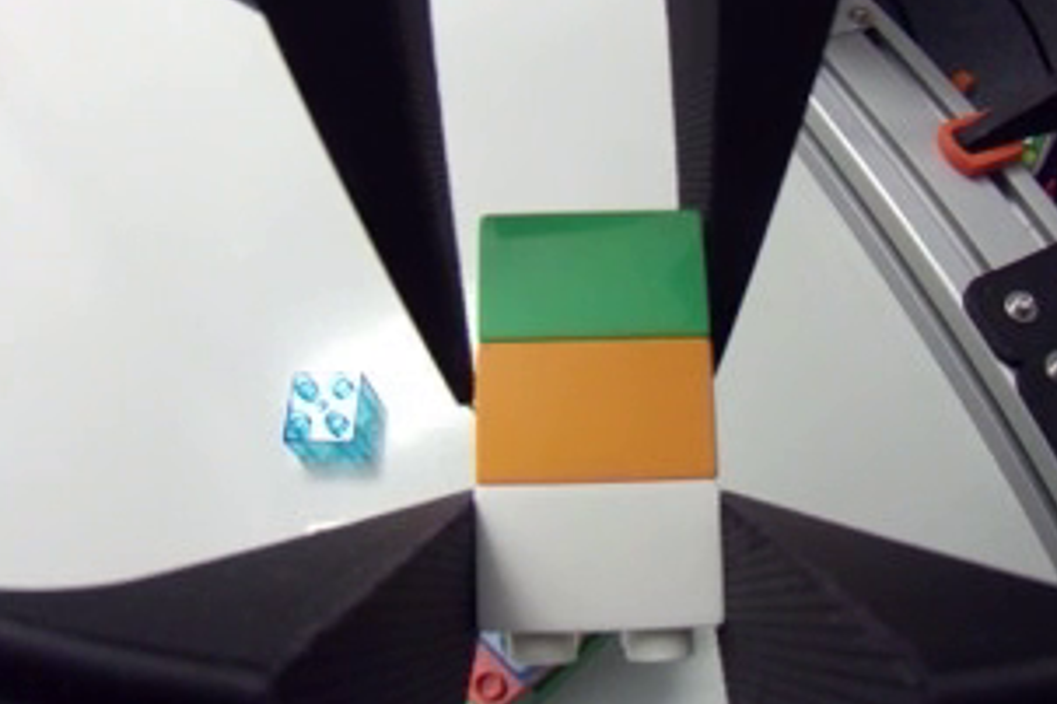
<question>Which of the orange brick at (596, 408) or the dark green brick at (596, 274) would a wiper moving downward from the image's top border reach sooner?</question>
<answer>the dark green brick</answer>
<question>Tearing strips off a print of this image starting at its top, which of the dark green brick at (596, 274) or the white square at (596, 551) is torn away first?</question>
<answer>the dark green brick</answer>
